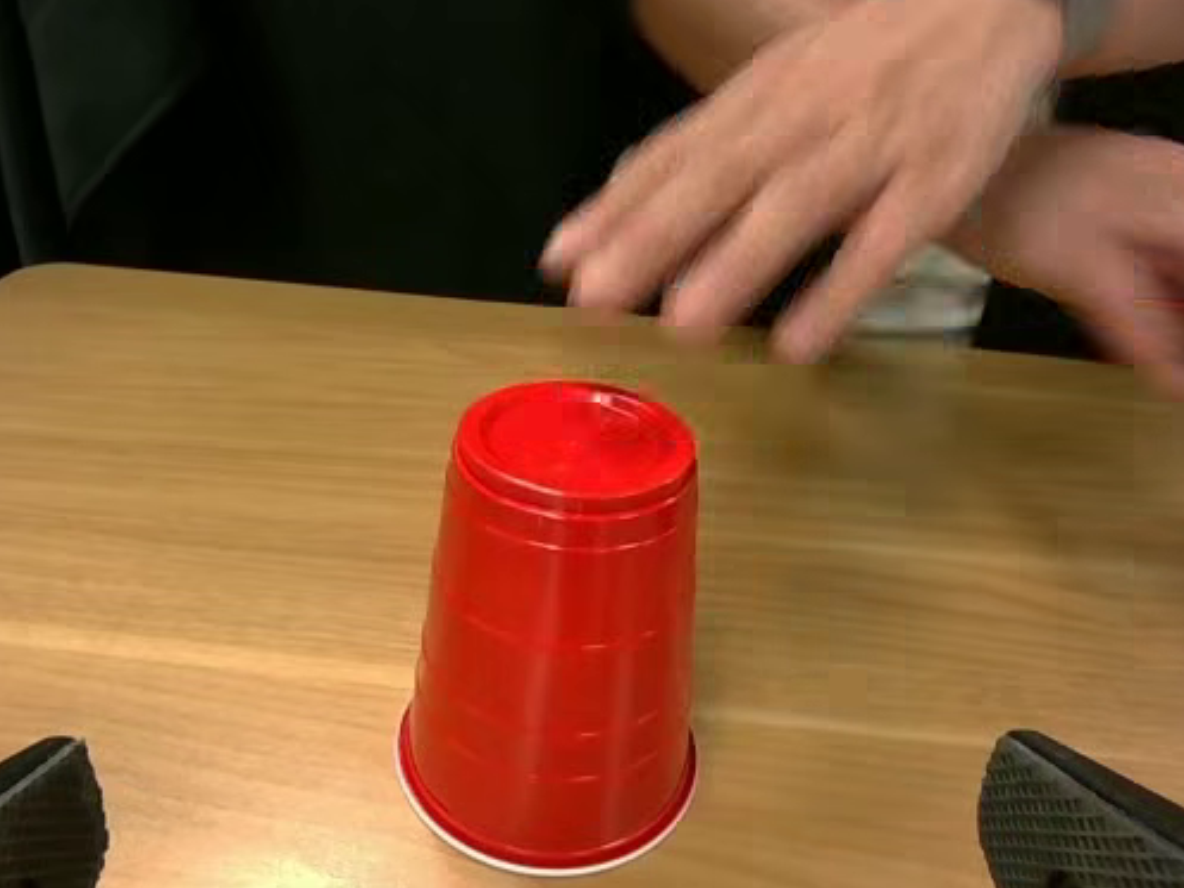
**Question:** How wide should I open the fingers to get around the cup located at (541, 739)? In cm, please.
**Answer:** 7.1

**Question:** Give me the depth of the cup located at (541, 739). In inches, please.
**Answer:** 9.4

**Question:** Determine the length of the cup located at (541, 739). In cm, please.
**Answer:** 13.7

